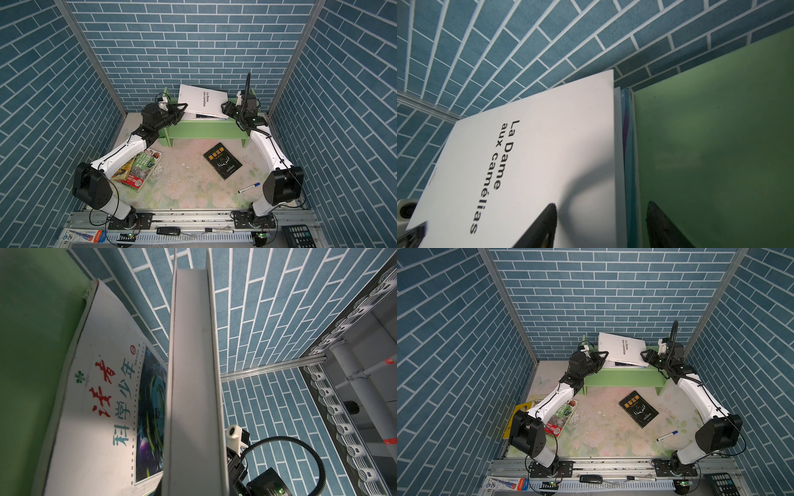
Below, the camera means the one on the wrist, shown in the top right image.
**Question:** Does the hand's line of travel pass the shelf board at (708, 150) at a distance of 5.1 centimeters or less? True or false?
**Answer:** False

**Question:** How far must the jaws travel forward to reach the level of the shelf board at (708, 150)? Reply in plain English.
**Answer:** Projected onto the approach axis, the distance from the fingertips to the shelf board at (708, 150) comes to 27 millimeters.

